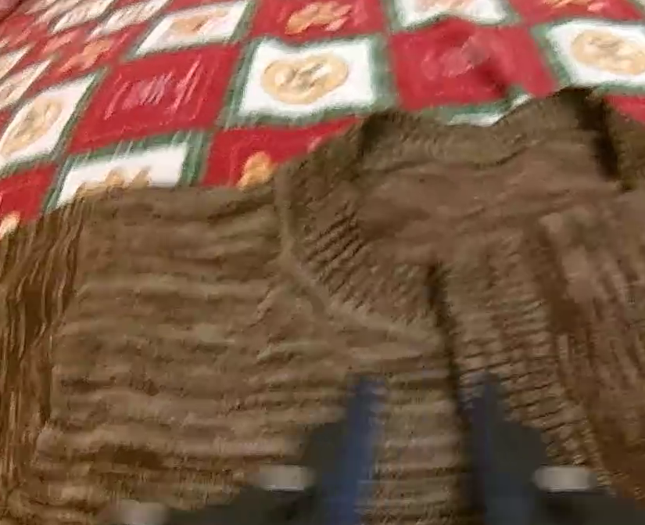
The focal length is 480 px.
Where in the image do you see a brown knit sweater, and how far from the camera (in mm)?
(435, 282), 155mm
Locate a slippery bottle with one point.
I don't see a slippery bottle.
